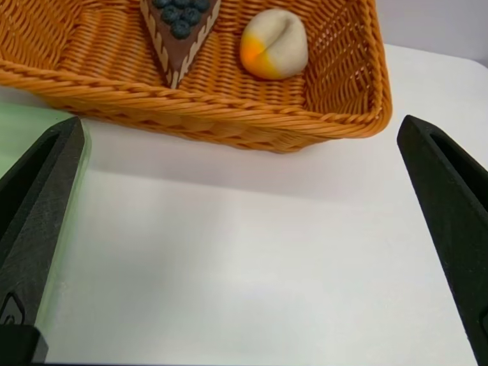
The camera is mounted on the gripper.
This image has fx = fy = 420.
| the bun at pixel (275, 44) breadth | 2 in |
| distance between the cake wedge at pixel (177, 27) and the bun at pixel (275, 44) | 4 in |
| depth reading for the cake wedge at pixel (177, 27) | 13 in |
